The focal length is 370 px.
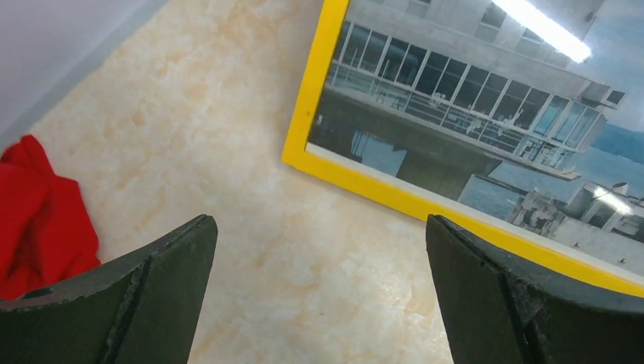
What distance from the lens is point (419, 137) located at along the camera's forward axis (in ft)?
1.11

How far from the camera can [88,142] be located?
0.42 m

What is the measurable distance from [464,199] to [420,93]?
0.369 feet

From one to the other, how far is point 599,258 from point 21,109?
0.65 meters

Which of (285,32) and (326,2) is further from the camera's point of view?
(285,32)

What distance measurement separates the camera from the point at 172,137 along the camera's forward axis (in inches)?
16.42

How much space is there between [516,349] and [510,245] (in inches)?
12.30

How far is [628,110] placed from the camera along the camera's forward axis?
28.6 centimetres

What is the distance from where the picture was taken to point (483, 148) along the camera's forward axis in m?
0.33

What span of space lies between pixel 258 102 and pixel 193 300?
326 mm

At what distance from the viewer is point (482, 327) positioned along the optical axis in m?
0.10

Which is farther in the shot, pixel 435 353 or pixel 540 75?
pixel 435 353

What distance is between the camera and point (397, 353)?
362mm

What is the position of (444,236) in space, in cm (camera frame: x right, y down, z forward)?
(4.3, 1.9, 13.0)

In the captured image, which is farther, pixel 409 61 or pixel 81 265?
pixel 81 265

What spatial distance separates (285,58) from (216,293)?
27.4cm

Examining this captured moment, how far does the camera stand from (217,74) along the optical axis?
1.415 feet

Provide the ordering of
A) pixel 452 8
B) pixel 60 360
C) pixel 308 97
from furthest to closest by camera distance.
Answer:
pixel 308 97 → pixel 452 8 → pixel 60 360

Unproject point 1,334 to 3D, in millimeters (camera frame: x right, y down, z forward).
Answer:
(-45, 21, 51)

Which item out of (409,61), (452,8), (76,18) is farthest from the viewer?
(76,18)

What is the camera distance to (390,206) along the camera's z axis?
37.9 cm

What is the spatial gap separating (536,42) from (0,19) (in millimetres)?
494

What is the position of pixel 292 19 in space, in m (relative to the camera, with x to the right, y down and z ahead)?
(-0.036, -0.197, 0.442)
